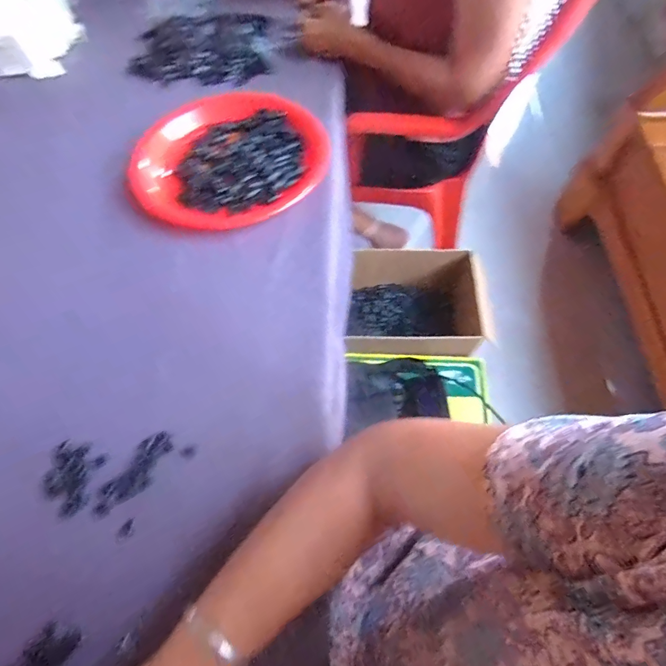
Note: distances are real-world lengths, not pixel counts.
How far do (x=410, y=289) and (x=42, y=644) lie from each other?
0.897m

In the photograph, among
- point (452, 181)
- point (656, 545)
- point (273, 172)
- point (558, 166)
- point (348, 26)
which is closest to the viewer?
point (656, 545)

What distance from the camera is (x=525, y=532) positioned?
19.8 cm

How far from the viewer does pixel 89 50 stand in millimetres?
778

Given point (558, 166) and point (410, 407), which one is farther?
point (558, 166)

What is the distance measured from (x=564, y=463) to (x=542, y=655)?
8.8cm

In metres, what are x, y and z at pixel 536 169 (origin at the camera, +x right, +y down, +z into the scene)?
(0.771, -0.618, 1.481)

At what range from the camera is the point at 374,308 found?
3.351ft

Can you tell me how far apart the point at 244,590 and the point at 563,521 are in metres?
0.205

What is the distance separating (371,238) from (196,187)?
22.26 inches

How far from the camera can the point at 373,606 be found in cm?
34.4

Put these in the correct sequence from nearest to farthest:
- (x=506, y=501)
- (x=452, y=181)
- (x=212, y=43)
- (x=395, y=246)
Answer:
(x=506, y=501), (x=212, y=43), (x=452, y=181), (x=395, y=246)

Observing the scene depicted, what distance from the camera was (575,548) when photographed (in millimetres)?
181

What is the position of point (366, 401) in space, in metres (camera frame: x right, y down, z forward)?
(0.069, 0.140, 0.805)

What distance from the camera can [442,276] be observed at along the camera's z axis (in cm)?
97.4

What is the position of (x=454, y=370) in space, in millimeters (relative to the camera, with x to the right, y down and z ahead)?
(264, 82, 852)

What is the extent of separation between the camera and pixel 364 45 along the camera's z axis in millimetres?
623

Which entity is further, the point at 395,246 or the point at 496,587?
the point at 395,246

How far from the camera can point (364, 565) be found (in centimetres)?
37.8

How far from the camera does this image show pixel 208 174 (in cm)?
52.9

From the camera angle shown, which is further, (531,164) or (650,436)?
(531,164)

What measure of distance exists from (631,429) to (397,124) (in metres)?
0.619

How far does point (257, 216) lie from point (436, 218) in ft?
1.672
